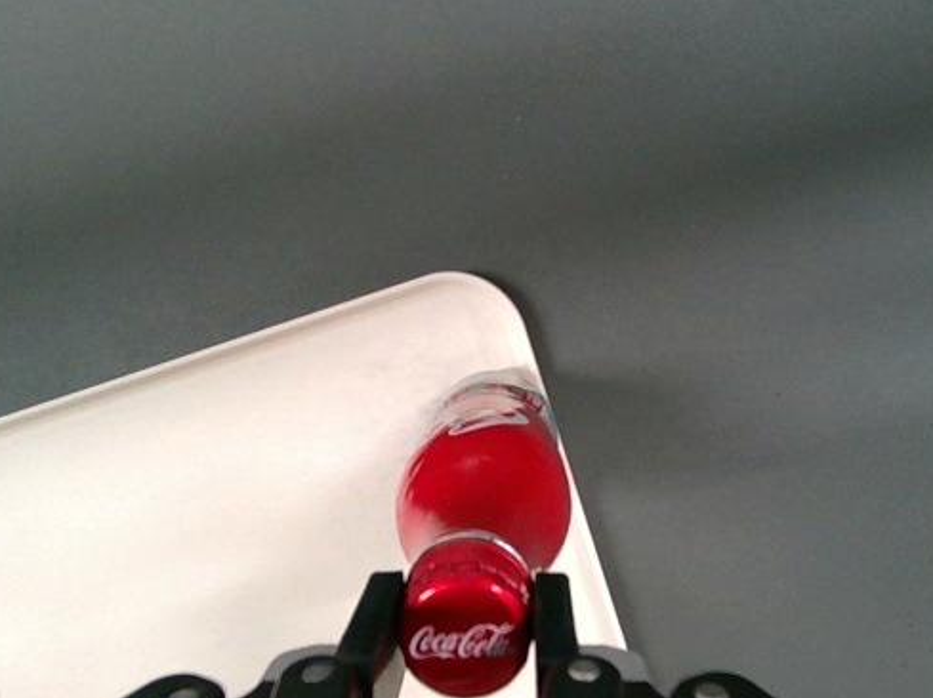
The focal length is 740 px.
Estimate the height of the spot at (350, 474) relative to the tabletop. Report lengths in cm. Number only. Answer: 0.0
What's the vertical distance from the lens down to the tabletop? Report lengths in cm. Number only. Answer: 32.2
